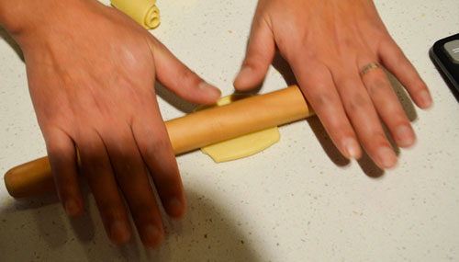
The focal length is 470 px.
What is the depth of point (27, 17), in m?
0.415
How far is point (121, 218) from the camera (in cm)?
35.1
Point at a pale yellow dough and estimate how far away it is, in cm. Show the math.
Pixel: (240, 142)
Edges: (201, 148), (279, 133)
Apparent size = √((279 − 201)² + (148 − 133)²) = 79 px
Actual size ≈ 6.7 cm
Depth = focal length × actual size / apparent size = 470 × 6.7 / 79 = 39.9 cm
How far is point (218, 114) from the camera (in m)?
0.383
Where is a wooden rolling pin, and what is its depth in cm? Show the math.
Pixel: (186, 132)
Edges: (7, 185), (305, 102)
Apparent size = √((305 − 7)² + (185 − 102)²) = 309 px
Actual size ≈ 25.1 cm
Depth = focal length × actual size / apparent size = 470 × 25.1 / 309 = 38.2 cm
